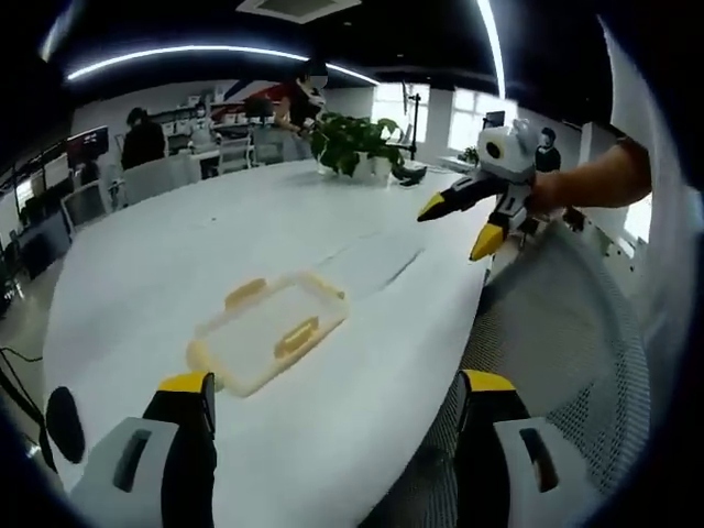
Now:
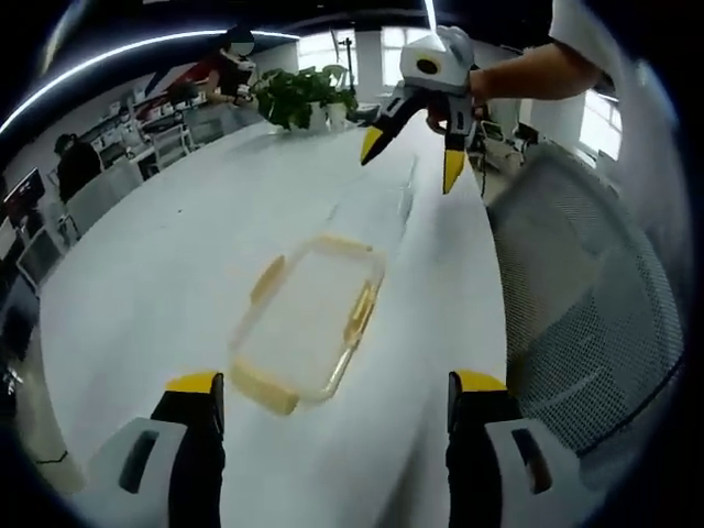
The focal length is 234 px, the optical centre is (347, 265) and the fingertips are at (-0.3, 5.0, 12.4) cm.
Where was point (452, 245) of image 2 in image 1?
[425, 312]
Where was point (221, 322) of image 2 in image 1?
[200, 314]
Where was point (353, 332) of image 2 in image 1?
[287, 353]
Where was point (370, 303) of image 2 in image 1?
[313, 335]
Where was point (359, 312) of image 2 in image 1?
[293, 339]
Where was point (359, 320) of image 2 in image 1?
[293, 345]
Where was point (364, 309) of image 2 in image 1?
[303, 338]
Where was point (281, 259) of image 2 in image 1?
[260, 281]
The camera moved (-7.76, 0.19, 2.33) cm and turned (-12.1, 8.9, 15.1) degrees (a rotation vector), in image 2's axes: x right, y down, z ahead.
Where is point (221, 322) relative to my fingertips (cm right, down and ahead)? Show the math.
Match in image 1: (200, 314)
Lens distortion: too large to triangulate
Estimated depth ~ 21.4 cm
Right of the camera ~ -13.2 cm
Down from the camera ~ 6.0 cm
Offset = (right, down, depth) - fingertips = (-13.2, 6.0, 21.4) - (-0.3, 5.0, 12.4) = (-12.9, 1.0, 9.0) cm
Would the fingertips close on that exact spot? no
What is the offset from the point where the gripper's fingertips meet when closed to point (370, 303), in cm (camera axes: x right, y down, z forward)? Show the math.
Match in image 1: (313, 335)
Lens distortion: small
Without the rotation = (313, 335) rotated by (12.1, -8.9, -15.1) degrees = (290, 296)
Parallax in x = 290 - 370 = -80 px
Pixels from centre = 290 - 347 = -57 px
Depth = (focal length * move right - pixels from centre * move ahead) / parallax = (234 * (-7.76) - (-57) * 2.33) / (-80) = (-1815.84 - (-132.81)) / (-80) = -1683.03 / (-80) = 21.0 cm
Right of the camera = (x - centre x) * depth / focal length = (370 - 347) * 21.0 / 234 = 2.1 cm
Down from the camera = (y - centre y) * depth / focal length = (303 - 265) * 21.0 / 234 = 3.4 cm
Offset = (right, down, depth) - fingertips = (2.1, 3.4, 21.0) - (-0.3, 5.0, 12.4) = (2.4, -1.6, 8.6) cm
Would the fingertips close on that exact spot? no
